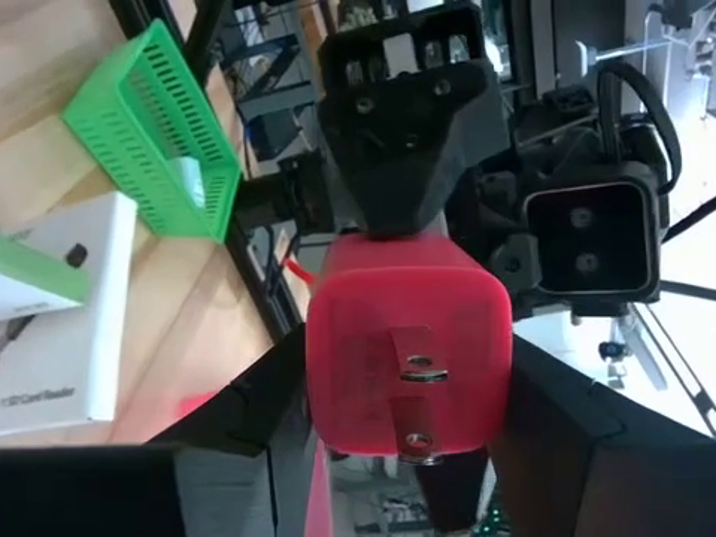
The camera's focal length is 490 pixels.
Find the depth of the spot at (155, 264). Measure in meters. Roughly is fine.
~0.41 meters
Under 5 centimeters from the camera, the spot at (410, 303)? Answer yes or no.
no
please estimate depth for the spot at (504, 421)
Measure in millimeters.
~84 millimeters
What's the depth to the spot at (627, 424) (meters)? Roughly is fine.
~0.06 meters
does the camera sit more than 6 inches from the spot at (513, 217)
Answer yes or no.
yes
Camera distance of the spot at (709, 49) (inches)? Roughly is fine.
~125 inches
